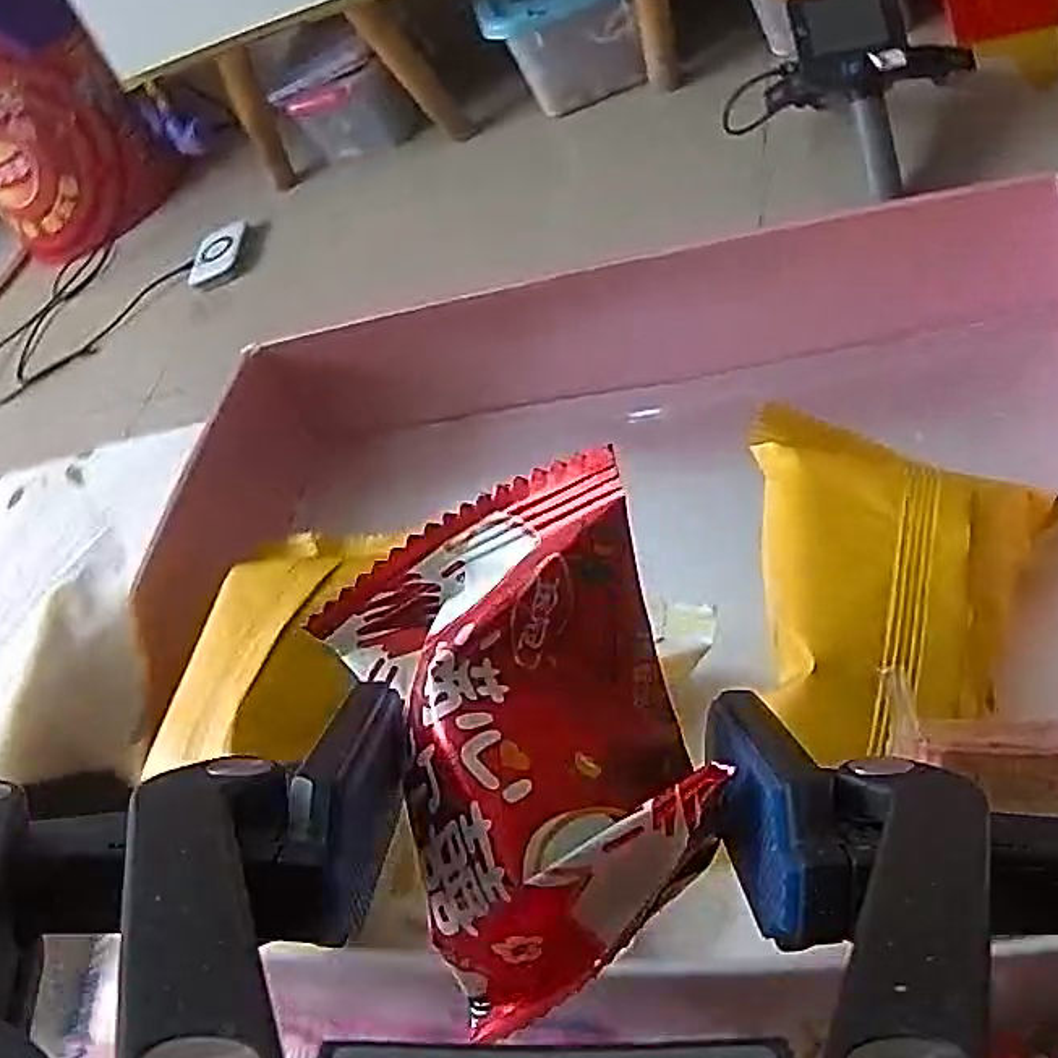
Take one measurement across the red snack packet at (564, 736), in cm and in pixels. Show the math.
Real span ≈ 3.2 cm
Edge pixels: (409, 796), (669, 696)
Apparent span = √((669 - 409)² + (796 - 696)²) = 279 px
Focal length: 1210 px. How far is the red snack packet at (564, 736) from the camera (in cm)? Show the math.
Depth = focal length · real span / apparent span = 1210 · 3.2 / 279 = 13.9 cm
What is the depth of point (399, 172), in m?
1.214
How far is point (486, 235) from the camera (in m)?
1.070
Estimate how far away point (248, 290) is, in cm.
116.3
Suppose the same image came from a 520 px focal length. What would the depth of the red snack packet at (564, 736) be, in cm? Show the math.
Depth = focal length · real span / apparent span = 520 · 3.2 / 279 = 6.0 cm
